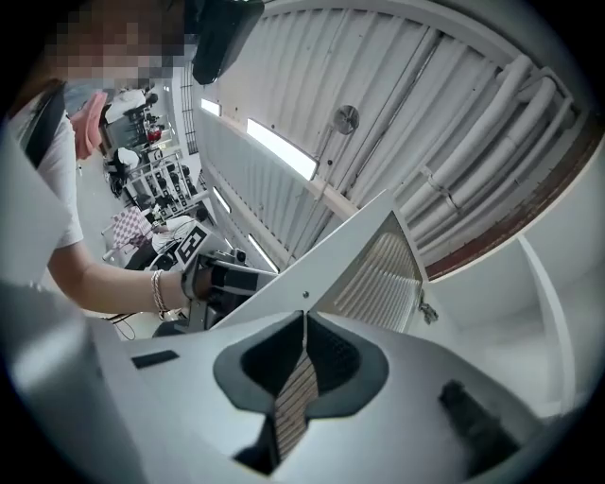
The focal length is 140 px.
Which of point x=428, y=253 or point x=250, y=128 is the shorter distance from the camera?
=> point x=428, y=253
Give the depth of point x=182, y=172 relative to the camera. (in meters) Roughly is fine. Number only.
=> 3.7
Can you tell me whether point x=265, y=222 or point x=278, y=183 is closer to the camera?
=> point x=278, y=183
Which is at less depth: point x=385, y=131 or point x=239, y=159?
=> point x=385, y=131
I want to know how far point x=265, y=222 is from point x=239, y=159. (in meters) Roughly is fine. Number only.
=> 1.6
